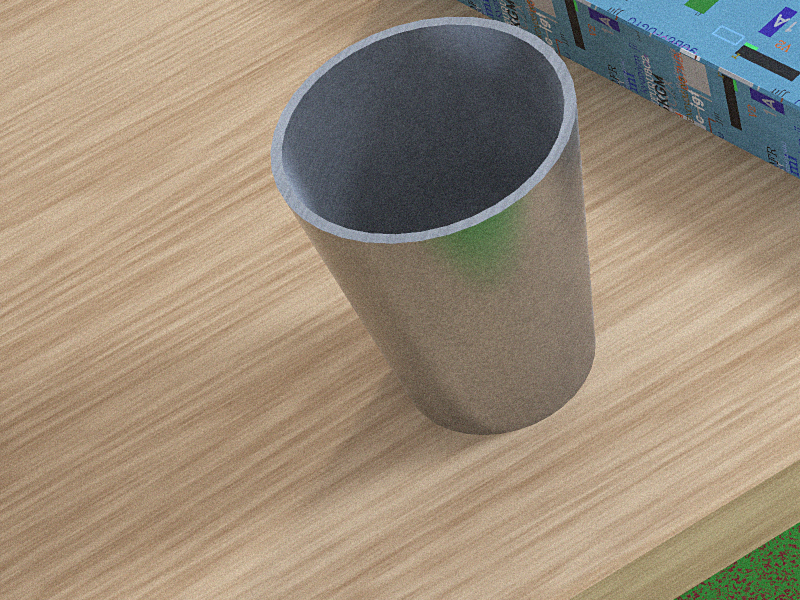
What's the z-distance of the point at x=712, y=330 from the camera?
Estimated at 62.2 cm.
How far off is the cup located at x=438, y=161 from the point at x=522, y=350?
Somewhere around 6.5 cm.
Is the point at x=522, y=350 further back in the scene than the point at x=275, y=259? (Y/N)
N
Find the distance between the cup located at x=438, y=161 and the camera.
Looks like 62.0 cm.
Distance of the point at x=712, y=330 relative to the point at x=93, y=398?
About 18.3 cm, straight-line.
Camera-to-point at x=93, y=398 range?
The depth is 66.3 cm.
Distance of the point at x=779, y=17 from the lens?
Estimated at 65.0 cm.
